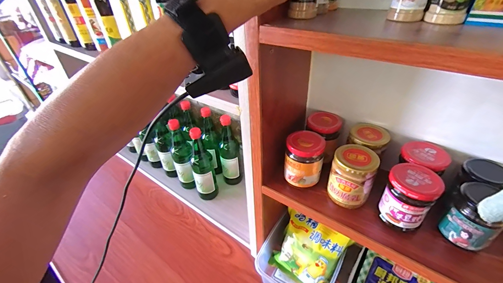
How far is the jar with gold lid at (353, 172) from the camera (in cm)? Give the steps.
Opposite edges: (361, 145), (341, 206)
Real size ~ 10.6 cm
Size in pixels = sqrt((361 - 341)**2 + (206 - 145)**2) = 64 px
Focal length ~ 240 px
Depth = focal length * real size / size in pixels = 240 * 10.6 / 64 = 39.8 cm
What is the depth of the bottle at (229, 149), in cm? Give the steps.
Opposite edges: (225, 114), (233, 185)
Real size ~ 22.7 cm
Size in pixels = sqrt((233 - 225)**2 + (185 - 114)**2) = 71 px
Depth = focal length * real size / size in pixels = 240 * 22.7 / 71 = 76.7 cm
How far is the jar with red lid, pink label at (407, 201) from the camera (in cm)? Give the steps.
Opposite edges: (423, 166), (396, 227)
Real size ~ 10.1 cm
Size in pixels = sqrt((423 - 396)**2 + (227 - 166)**2) = 67 px
Depth = focal length * real size / size in pixels = 240 * 10.1 / 67 = 36.2 cm
